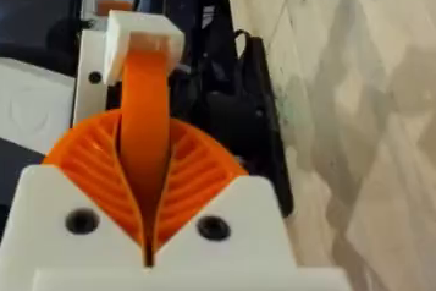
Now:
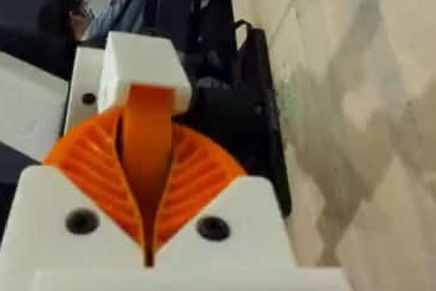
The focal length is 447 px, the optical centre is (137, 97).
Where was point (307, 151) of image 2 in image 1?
[305, 150]
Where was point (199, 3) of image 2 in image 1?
[201, 18]
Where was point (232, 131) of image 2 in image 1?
[234, 135]
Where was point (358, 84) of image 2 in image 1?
[348, 82]
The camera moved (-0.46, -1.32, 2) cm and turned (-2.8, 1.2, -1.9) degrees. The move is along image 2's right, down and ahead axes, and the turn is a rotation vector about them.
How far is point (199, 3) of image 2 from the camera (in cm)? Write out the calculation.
Match in image 1: (201, 18)
Lens distortion: small
With the camera's turn undone = (201, 18) rotated by (2.8, -1.2, 1.9) degrees = (195, -2)
Parallax in y = -2 - 3 = -5 px, too small to triangulate
Estimated depth ~ 78.3 cm
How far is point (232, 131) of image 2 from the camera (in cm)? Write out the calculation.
Match in image 1: (234, 135)
Lens distortion: small
With the camera's turn undone = (234, 135) rotated by (2.8, -1.2, 1.9) degrees = (223, 116)
Parallax in y = 116 - 131 = -15 px
Pixels from centre = 116 - 97 = 19 px
Depth = (focal length * move down - pixels from centre * move ahead) / parallax = (447 * (-1.32) - 19 * 2) / (-15) = (-590.04 - 38) / (-15) = -628.04 / (-15) = 41.9 cm
